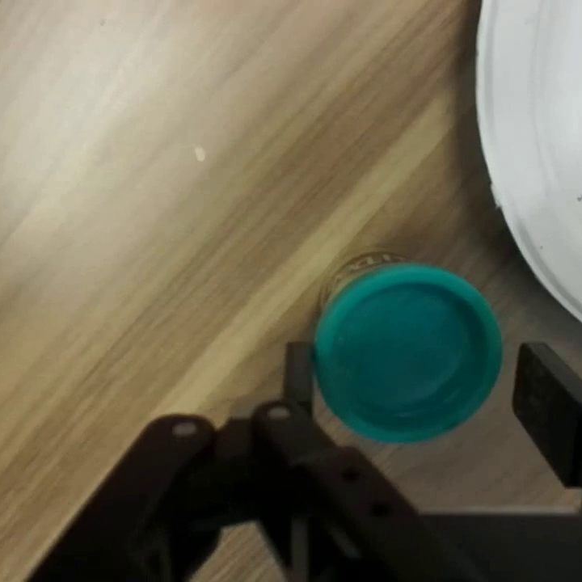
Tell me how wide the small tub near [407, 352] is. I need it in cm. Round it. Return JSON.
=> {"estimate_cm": 5}
